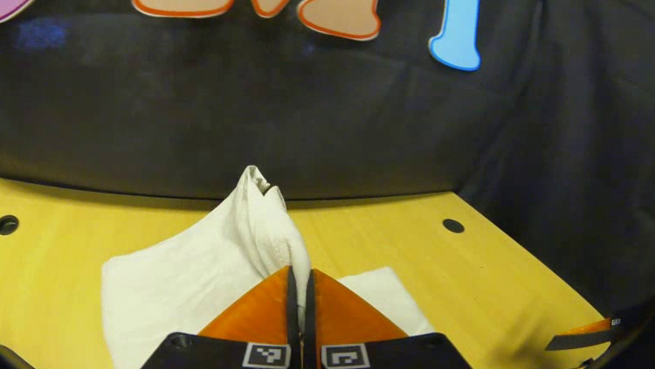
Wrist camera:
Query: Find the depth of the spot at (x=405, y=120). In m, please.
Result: 0.467
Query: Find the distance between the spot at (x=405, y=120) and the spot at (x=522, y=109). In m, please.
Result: 0.474
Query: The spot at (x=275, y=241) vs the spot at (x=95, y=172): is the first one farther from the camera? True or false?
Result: False
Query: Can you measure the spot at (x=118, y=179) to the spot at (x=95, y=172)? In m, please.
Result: 0.041
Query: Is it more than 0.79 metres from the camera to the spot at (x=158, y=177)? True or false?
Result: False
